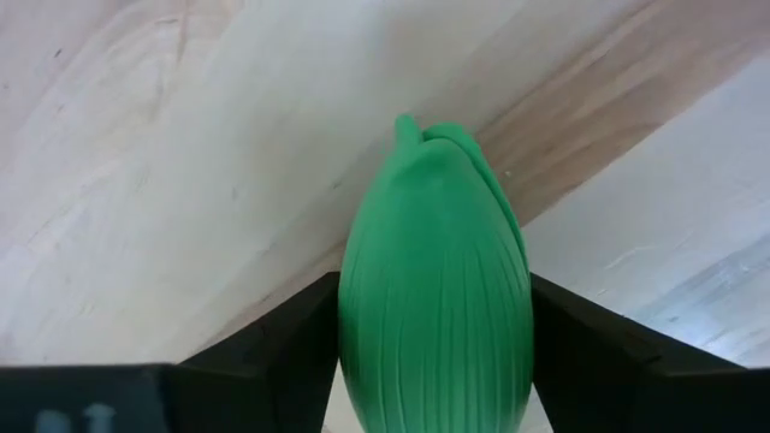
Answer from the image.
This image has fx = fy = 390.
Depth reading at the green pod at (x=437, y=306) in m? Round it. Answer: 0.07
